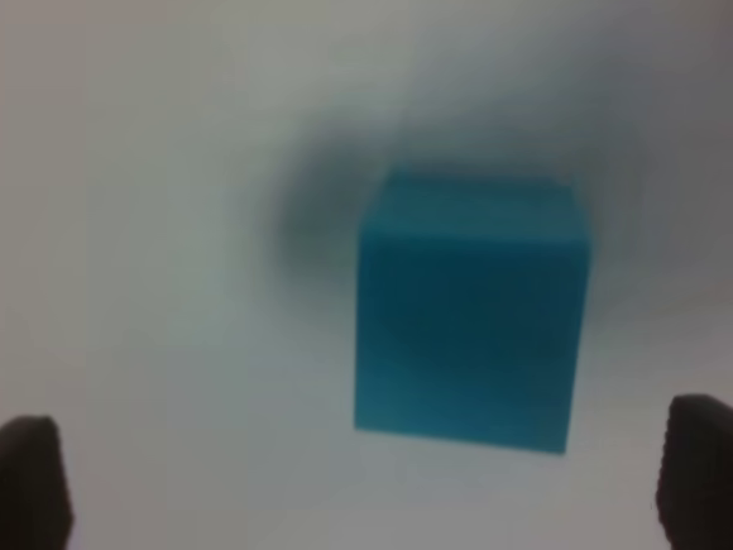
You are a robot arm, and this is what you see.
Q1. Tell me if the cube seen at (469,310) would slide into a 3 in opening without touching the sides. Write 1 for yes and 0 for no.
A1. 1

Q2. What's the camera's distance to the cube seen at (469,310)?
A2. 5.3 in

